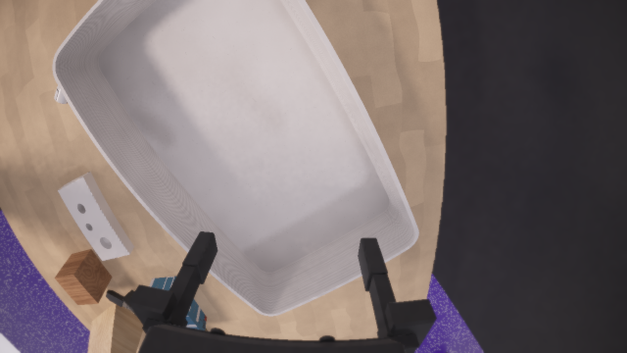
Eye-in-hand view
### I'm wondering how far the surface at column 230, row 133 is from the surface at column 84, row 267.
20.3 cm.

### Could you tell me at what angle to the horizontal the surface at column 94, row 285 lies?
90°.

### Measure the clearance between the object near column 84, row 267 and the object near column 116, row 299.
1.6 cm.

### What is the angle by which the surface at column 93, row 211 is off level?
0°.

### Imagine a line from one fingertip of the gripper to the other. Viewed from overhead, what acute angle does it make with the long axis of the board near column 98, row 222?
74°.

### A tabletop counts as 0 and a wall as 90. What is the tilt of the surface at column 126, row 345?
90°.

